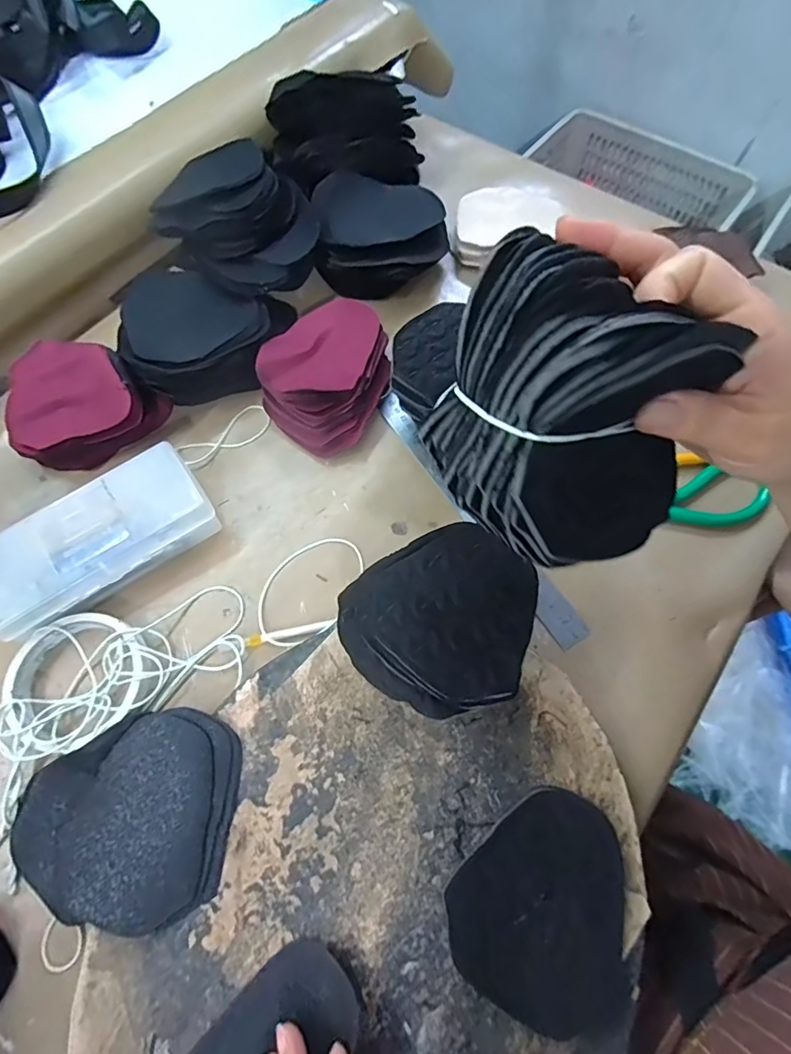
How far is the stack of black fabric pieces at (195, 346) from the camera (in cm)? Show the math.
Opposite edges: (119, 318), (296, 318)
Real span ~ 15.3 cm
Span in the image = 296 - 119 = 177 px
Focal length ~ 500 px
Depth = focal length * real span / span in the image = 500 * 15.3 / 177 = 43.2 cm
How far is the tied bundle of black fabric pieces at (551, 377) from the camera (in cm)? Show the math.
Opposite edges: (391, 343), (674, 488)
Real span ~ 13.3 cm
Span in the image = sqrt((674 - 391)**2 + (488 - 343)**2) = 318 px
Depth = focal length * real span / span in the image = 500 * 13.3 / 318 = 20.9 cm
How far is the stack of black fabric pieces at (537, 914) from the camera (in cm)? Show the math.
Opposite edges: (547, 786), (547, 1038)
Real span ~ 14.0 cm
Span in the image = 1038 - 786 = 252 px
Depth = focal length * real span / span in the image = 500 * 14.0 / 252 = 27.8 cm
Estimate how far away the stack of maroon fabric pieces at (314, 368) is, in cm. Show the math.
Opposite edges: (328, 300), (328, 459)
Real span ~ 13.7 cm
Span in the image = 459 - 300 = 159 px
Depth = focal length * real span / span in the image = 500 * 13.7 / 159 = 43.1 cm
